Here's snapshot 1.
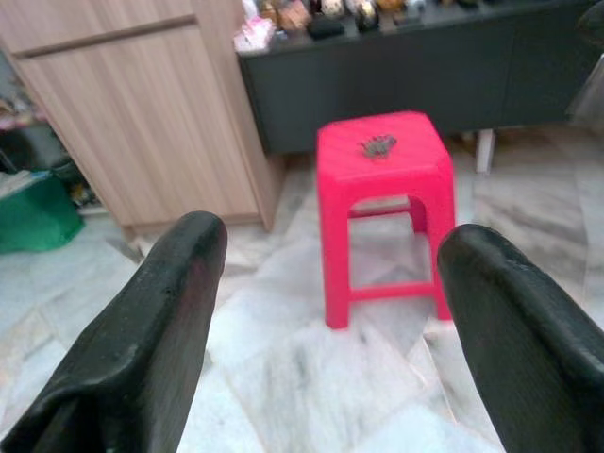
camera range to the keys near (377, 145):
0.795 meters
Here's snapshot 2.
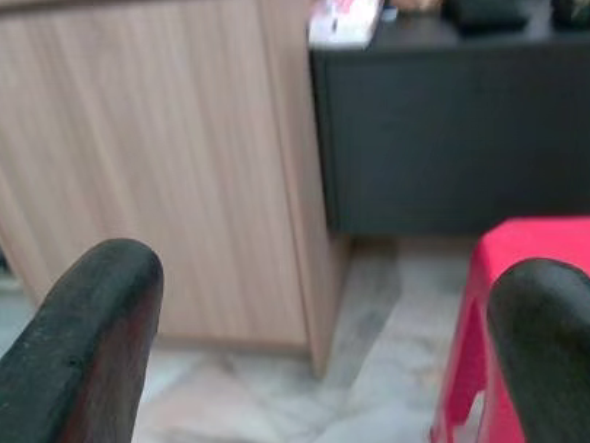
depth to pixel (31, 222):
1.015 meters
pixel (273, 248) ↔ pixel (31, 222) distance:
0.436 meters
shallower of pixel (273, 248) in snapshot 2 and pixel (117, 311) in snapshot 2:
pixel (117, 311) in snapshot 2
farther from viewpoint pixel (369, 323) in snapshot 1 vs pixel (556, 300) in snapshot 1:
pixel (369, 323) in snapshot 1
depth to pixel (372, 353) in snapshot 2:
1.118 meters
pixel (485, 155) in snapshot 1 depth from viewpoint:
1.349 meters
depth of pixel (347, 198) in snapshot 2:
1.048 meters
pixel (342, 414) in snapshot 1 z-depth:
0.827 meters
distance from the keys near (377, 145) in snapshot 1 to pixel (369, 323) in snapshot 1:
0.462 meters
